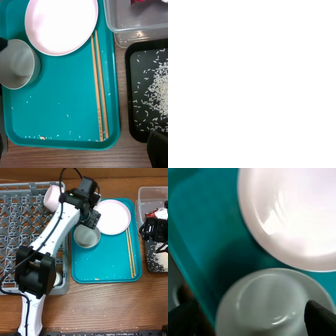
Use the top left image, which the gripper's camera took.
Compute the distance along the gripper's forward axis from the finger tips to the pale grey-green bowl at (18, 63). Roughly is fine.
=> Approximately 32 centimetres
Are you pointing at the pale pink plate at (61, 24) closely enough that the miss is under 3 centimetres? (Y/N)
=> N
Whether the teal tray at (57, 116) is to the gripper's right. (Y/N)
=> N
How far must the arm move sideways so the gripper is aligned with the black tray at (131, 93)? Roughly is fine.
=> Right: 12 centimetres
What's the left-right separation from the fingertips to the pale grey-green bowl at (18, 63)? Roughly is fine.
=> Left: 16 centimetres
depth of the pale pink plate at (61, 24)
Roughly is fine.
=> Approximately 37 centimetres
